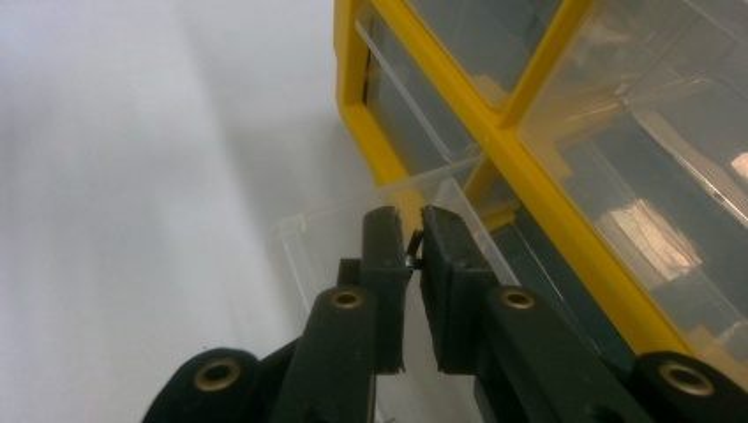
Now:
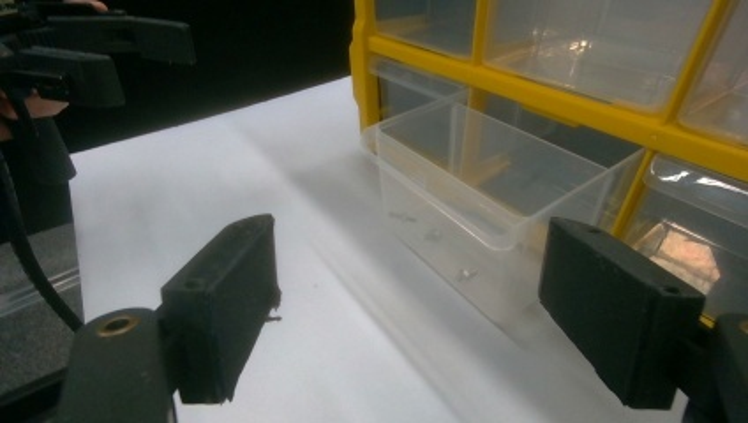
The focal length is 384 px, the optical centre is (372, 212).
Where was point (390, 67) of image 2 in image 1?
[386, 40]
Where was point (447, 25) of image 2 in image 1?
[485, 31]
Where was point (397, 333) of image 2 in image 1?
out of view
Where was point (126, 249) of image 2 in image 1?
out of view
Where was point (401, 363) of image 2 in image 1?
out of view
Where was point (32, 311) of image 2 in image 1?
out of view
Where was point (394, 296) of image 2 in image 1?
hidden
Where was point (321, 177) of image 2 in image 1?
[269, 147]
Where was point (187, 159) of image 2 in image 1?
[98, 60]
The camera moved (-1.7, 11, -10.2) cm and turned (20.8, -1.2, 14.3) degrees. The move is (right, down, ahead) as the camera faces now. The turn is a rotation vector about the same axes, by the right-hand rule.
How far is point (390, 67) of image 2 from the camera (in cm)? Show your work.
In image 1: (386, 40)
Lens distortion: small
Corrected for the turn = (386, 40) rotated by (-20.8, 1.2, -14.3) degrees = (370, 189)
Disparity in y = 189 - 67 = 122 px
Pixels from centre = 189 - 212 = -23 px
Depth = (focal length × move down - pixels from centre × move ahead) / disparity = (384 × 11 - (-23) × (-10.2)) / 122 = (4224 - 234.6) / 122 = 3989.4 / 122 = 32.7 cm
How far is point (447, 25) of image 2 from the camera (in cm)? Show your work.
In image 1: (485, 31)
Lens distortion: small
Corrected for the turn = (485, 31) rotated by (-20.8, 1.2, -14.3) degrees = (454, 160)
Disparity in y = 160 - 25 = 135 px
Pixels from centre = 160 - 212 = -52 px
Depth = (focal length × move down - pixels from centre × move ahead) / disparity = (384 × 11 - (-52) × (-10.2)) / 135 = (4224 - 530.4) / 135 = 3693.6 / 135 = 27.4 cm
